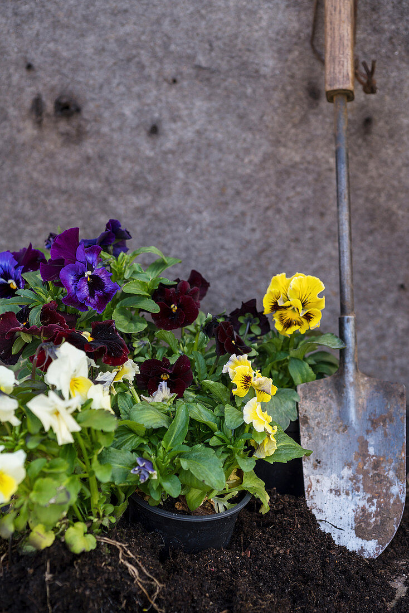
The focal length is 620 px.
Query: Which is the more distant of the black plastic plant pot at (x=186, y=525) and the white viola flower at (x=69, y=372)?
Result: black plastic plant pot
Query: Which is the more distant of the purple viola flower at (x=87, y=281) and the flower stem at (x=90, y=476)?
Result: purple viola flower
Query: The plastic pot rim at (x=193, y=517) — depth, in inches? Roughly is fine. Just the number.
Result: 20
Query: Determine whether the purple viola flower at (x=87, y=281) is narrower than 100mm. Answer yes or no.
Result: Yes.
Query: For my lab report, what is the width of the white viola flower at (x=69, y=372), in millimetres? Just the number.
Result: 46
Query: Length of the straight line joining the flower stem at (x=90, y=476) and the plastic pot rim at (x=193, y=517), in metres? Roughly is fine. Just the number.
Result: 0.10
